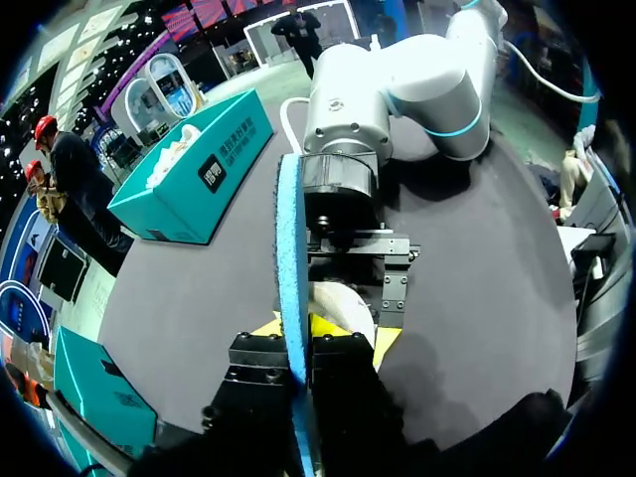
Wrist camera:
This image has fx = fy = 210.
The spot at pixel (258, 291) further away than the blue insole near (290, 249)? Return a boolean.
true
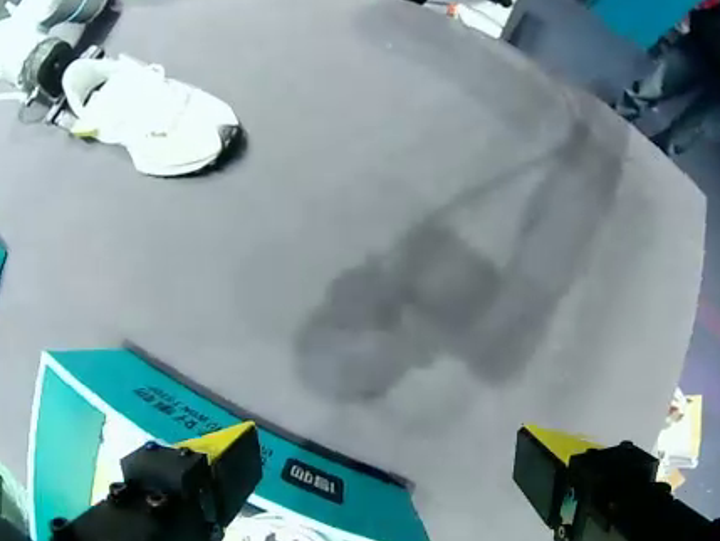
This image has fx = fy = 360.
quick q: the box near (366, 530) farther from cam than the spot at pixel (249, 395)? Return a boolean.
false
